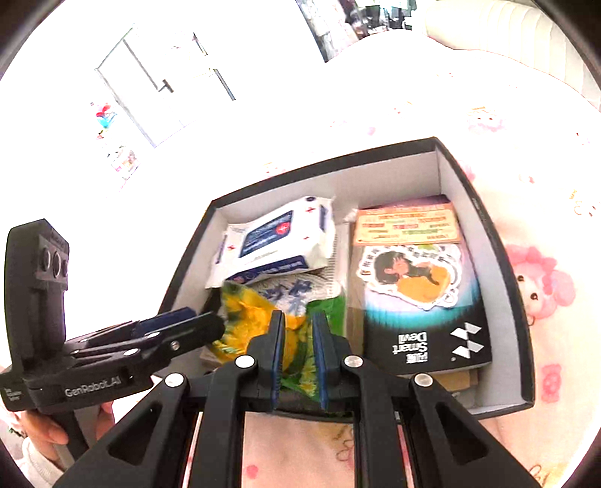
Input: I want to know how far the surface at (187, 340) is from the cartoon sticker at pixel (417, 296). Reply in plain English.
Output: My estimate is 171 mm.
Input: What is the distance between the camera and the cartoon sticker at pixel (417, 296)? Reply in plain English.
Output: I'd estimate 170 mm.
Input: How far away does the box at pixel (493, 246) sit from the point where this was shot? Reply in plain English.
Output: 109 mm from the camera.
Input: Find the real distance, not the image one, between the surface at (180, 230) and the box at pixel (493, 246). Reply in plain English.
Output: It's about 529 mm.
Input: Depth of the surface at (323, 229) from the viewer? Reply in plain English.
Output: I'd say 222 mm.
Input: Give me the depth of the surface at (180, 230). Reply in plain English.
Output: 468 mm from the camera.
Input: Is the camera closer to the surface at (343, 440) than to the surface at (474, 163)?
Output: yes
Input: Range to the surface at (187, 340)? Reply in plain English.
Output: Estimated at 120 mm.
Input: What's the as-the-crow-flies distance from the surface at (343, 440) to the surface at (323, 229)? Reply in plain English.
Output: Best guess: 203 mm.
